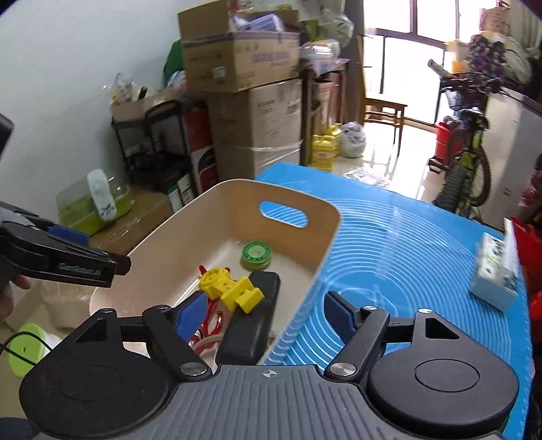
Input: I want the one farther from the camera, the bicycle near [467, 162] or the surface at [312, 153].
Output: the surface at [312, 153]
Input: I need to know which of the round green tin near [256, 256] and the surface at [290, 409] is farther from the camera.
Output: the round green tin near [256, 256]
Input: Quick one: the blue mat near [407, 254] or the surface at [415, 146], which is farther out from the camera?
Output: the surface at [415, 146]
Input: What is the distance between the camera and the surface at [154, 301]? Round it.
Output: 32 cm
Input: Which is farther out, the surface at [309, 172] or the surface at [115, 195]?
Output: the surface at [115, 195]
